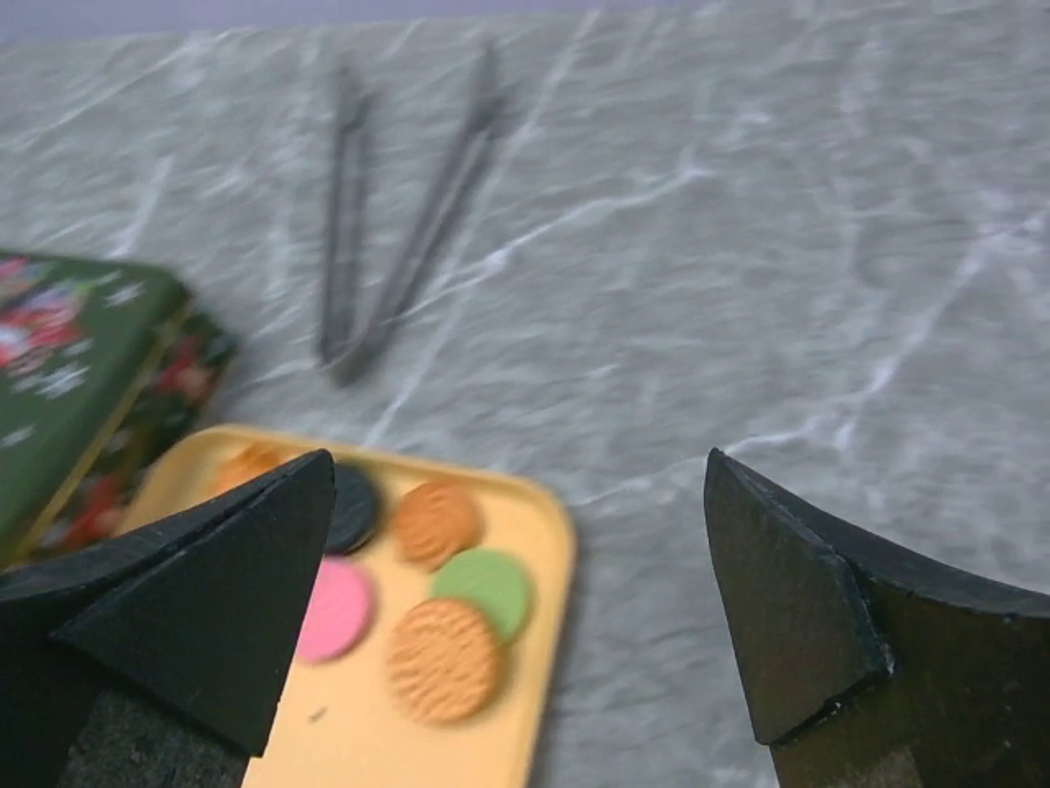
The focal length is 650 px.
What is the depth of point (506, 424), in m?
0.33
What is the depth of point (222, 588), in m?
0.10
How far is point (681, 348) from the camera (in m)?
0.34
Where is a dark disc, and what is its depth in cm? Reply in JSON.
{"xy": [355, 513], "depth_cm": 30.1}
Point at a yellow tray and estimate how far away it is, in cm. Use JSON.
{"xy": [340, 731], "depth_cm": 26.4}
